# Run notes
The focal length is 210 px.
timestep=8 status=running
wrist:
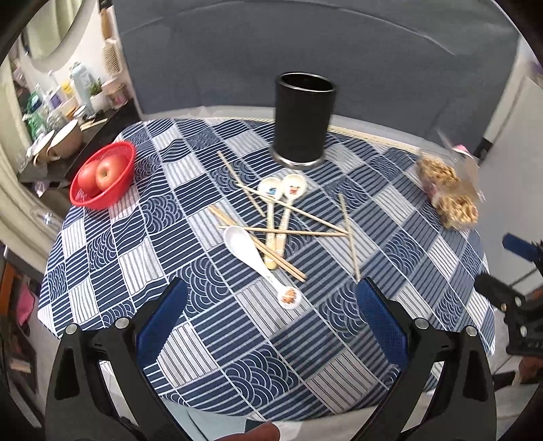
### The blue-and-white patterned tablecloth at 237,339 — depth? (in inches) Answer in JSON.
{"value_in": 9.0}

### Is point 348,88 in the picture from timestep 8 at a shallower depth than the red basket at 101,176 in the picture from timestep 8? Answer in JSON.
{"value": false}

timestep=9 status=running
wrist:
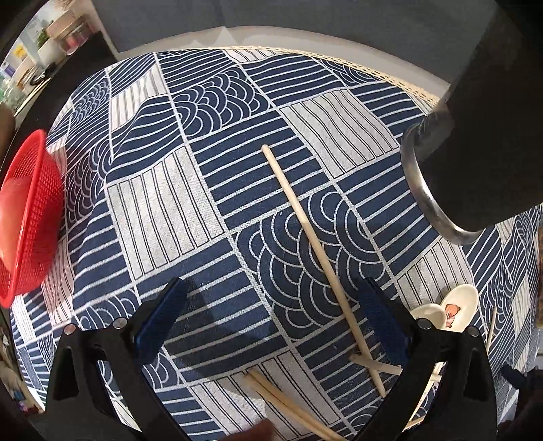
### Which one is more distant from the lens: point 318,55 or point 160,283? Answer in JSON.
{"value": "point 318,55"}

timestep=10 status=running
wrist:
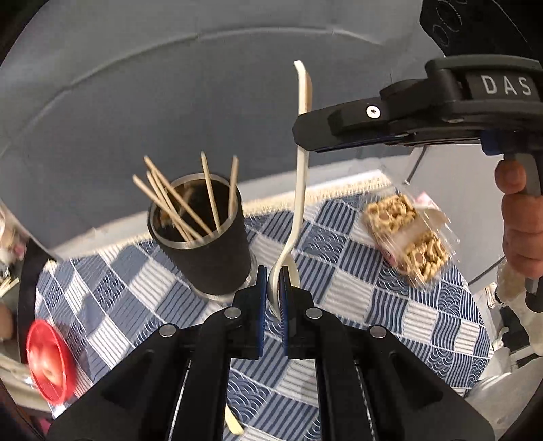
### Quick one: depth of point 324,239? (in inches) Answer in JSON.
{"value_in": 14.5}

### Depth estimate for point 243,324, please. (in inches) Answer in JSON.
{"value_in": 3.0}

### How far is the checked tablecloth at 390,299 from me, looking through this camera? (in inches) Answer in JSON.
{"value_in": 11.6}

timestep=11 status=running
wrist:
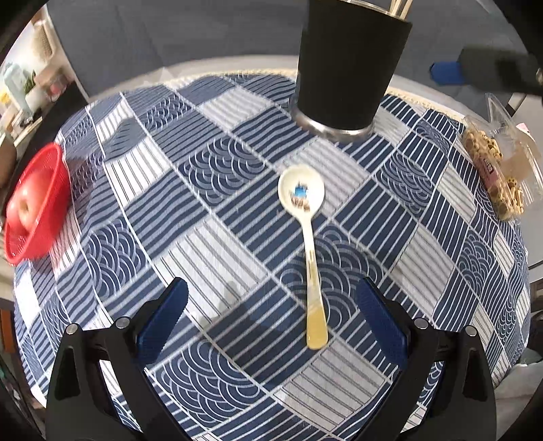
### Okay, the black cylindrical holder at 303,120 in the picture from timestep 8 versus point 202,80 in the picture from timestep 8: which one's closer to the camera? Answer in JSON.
{"value": "black cylindrical holder at 303,120 in the picture from timestep 8"}

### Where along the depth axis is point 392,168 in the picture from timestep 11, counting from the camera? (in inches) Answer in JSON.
{"value_in": 8.3}

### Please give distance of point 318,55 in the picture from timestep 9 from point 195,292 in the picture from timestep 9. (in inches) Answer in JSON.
{"value_in": 9.9}

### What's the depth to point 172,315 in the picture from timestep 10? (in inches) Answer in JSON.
{"value_in": 11.0}

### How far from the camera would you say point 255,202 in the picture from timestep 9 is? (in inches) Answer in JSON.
{"value_in": 4.9}

